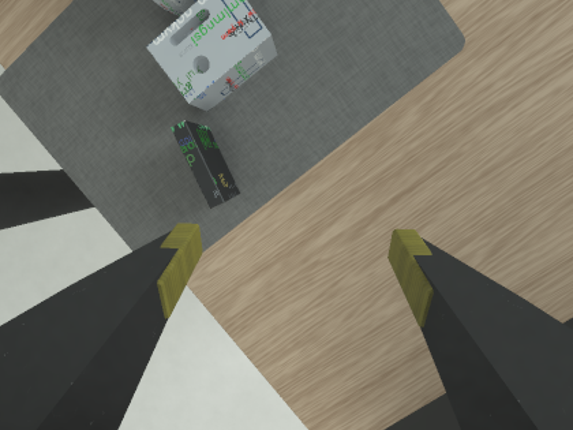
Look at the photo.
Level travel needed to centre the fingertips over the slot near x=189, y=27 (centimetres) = 15.2
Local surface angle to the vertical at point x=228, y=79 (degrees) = 1
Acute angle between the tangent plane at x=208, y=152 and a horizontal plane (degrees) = 89
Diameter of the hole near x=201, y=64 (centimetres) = 1.3
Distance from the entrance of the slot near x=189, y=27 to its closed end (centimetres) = 1.1
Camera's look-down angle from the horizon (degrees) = 77
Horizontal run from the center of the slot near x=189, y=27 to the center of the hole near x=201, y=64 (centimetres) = 2.8
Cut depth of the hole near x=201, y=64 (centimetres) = 0.6
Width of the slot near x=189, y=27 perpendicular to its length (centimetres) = 0.8
